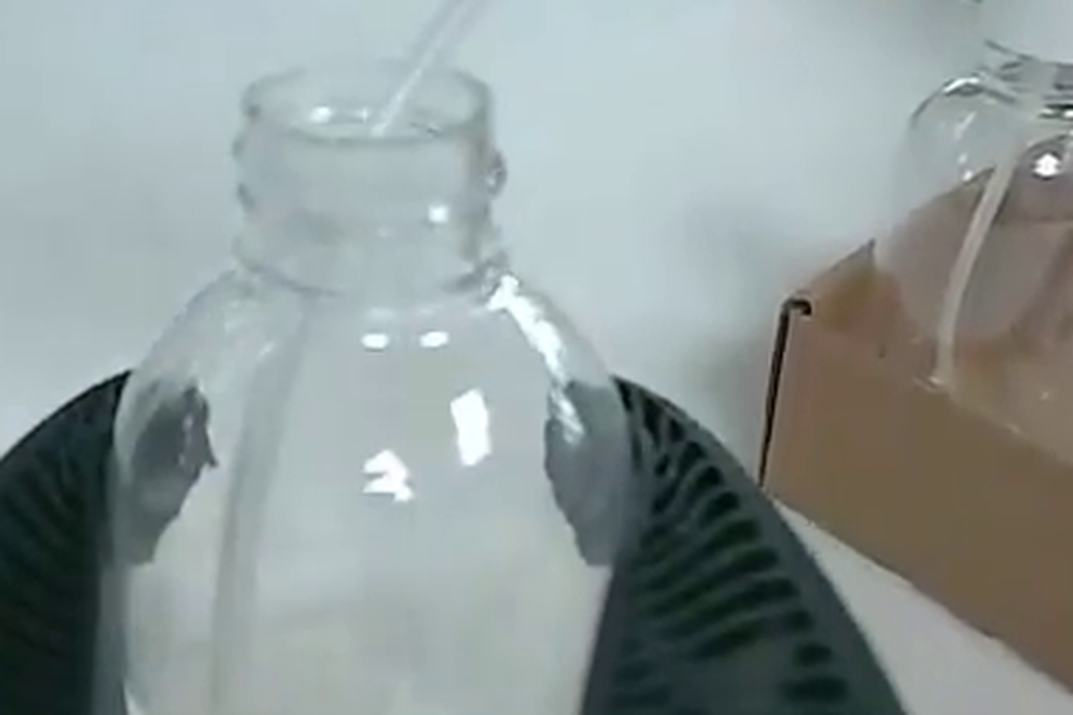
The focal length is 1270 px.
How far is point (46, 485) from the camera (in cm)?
11.4
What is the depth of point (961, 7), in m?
0.49
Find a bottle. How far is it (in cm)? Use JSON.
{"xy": [375, 485], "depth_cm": 10.9}
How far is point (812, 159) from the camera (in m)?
0.40
